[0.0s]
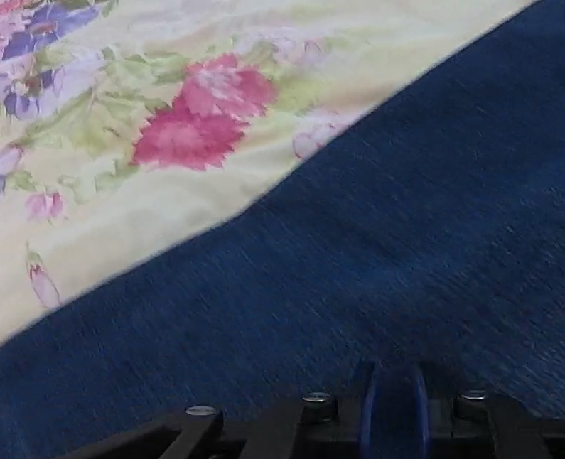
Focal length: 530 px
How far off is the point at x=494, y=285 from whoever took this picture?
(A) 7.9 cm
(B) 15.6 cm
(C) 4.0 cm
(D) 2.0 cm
(B) 15.6 cm
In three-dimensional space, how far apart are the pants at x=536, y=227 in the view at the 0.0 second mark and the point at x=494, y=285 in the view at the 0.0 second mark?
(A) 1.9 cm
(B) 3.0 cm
(B) 3.0 cm
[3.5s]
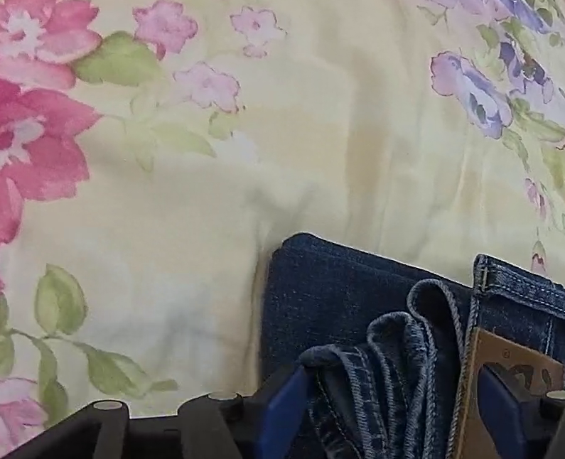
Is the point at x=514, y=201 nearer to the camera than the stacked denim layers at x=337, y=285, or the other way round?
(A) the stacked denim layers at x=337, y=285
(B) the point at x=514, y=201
(A) the stacked denim layers at x=337, y=285
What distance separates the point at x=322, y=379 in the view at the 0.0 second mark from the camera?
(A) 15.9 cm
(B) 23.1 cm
(A) 15.9 cm
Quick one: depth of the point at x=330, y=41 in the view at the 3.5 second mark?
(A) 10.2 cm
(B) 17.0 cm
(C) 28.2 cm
(C) 28.2 cm
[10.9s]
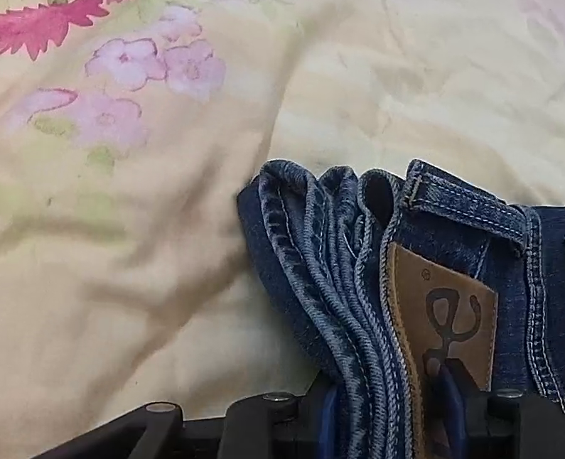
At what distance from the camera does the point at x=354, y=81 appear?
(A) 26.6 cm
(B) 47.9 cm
(A) 26.6 cm
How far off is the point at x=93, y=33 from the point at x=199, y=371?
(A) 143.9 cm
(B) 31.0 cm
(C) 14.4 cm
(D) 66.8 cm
(C) 14.4 cm
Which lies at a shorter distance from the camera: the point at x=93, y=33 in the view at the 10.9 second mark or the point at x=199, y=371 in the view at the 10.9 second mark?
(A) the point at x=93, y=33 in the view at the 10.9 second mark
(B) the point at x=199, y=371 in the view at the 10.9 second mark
(B) the point at x=199, y=371 in the view at the 10.9 second mark
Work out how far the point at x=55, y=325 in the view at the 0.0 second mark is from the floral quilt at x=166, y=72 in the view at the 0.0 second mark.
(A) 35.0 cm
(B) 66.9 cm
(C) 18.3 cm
(C) 18.3 cm
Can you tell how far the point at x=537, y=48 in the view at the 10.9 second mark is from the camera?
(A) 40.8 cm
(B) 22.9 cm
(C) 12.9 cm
(A) 40.8 cm
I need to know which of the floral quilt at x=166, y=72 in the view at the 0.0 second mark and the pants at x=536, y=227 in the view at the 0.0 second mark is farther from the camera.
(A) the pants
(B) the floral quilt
(B) the floral quilt
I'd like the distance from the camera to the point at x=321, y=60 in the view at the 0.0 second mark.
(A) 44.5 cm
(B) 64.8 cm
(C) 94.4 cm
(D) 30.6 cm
(D) 30.6 cm
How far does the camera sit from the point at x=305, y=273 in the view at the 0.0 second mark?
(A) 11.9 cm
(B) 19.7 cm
(B) 19.7 cm
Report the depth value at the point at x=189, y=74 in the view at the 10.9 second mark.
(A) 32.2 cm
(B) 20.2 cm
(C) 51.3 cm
(B) 20.2 cm
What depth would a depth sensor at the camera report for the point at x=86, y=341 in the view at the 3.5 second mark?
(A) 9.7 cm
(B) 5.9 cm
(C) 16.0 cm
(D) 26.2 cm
(C) 16.0 cm
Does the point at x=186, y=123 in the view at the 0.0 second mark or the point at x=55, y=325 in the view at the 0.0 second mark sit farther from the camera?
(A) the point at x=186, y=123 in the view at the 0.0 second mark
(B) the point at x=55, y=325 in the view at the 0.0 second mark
(A) the point at x=186, y=123 in the view at the 0.0 second mark
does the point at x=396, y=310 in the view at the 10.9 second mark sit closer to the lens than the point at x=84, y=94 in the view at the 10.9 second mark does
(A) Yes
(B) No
(A) Yes
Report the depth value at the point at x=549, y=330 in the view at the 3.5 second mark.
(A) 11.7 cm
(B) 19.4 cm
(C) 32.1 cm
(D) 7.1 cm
(B) 19.4 cm
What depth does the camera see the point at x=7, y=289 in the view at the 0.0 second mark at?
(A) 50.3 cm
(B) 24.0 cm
(B) 24.0 cm
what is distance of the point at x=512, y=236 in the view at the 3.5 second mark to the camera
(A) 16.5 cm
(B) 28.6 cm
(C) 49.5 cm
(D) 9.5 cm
(B) 28.6 cm
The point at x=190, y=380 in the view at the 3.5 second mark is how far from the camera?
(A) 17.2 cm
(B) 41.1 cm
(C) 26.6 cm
(A) 17.2 cm
